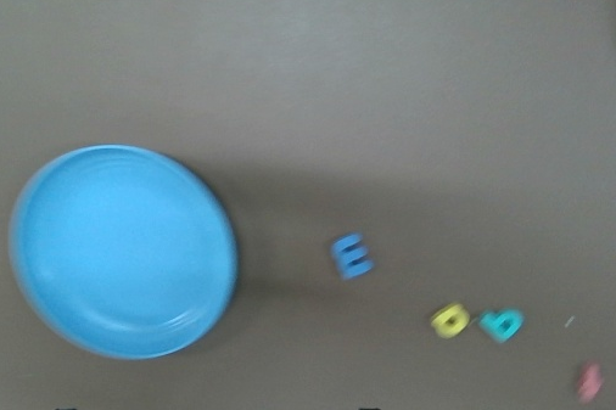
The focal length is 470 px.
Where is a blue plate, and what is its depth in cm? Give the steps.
Position in the image: (126, 254)
Opposite edges: (11, 251), (235, 251)
Size in the image = 235 − 11 = 224 px
Actual size ≈ 20.2 cm
Depth = focal length × actual size ÷ size in the image = 470 × 20.2 ÷ 224 = 42.4 cm
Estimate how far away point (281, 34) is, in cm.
37.5
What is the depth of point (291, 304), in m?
0.440
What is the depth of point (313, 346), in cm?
45.0
